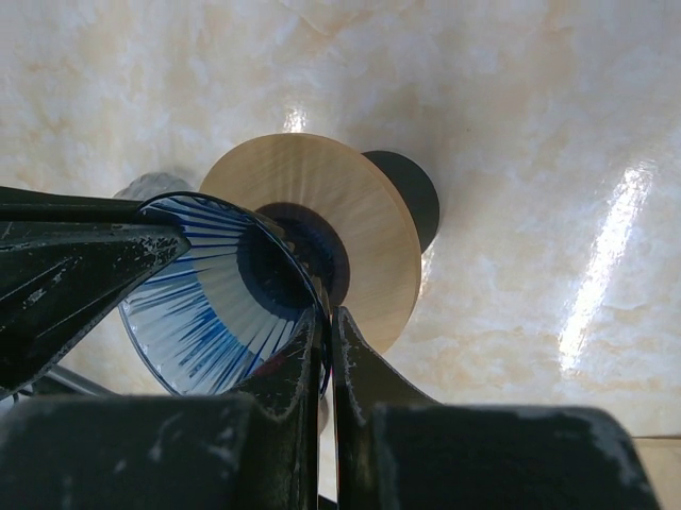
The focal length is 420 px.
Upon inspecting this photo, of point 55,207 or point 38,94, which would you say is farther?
point 38,94

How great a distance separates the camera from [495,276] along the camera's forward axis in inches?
12.05

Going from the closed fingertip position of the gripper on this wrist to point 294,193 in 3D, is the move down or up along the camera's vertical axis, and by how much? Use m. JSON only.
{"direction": "up", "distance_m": 0.048}

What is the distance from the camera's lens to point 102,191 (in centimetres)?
43.9

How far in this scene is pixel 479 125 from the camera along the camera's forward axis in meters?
0.278

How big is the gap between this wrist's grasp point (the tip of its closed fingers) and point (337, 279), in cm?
3.9

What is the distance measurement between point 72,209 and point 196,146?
0.251m

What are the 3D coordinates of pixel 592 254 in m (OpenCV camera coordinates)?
(0.168, -0.003, 0.276)

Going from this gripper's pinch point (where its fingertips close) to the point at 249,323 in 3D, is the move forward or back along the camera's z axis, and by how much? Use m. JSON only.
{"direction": "forward", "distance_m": 0.042}

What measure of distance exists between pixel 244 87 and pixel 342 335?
28.5 centimetres

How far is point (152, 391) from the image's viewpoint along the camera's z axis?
20.43 inches

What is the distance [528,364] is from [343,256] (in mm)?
214

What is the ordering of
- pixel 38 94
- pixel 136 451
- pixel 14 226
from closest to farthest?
pixel 136 451 → pixel 14 226 → pixel 38 94

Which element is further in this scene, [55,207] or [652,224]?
[652,224]

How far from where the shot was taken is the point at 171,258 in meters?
0.160

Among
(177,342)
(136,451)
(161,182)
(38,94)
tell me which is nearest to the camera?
(136,451)

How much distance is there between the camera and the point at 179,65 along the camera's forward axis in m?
0.353

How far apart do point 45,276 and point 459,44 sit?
0.261 meters

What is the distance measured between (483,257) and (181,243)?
0.221 meters

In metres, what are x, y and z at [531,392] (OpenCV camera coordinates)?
(0.150, 0.105, 0.324)

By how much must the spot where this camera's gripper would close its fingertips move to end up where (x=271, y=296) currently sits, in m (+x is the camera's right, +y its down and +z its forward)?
(-0.028, -0.002, 0.046)

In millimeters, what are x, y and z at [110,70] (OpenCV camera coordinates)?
(-214, -175, 383)

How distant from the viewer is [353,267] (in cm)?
18.3

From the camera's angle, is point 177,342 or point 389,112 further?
point 389,112

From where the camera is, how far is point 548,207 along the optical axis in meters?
0.277

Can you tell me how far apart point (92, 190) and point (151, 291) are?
13.59 inches

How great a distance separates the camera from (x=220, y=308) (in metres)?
0.189
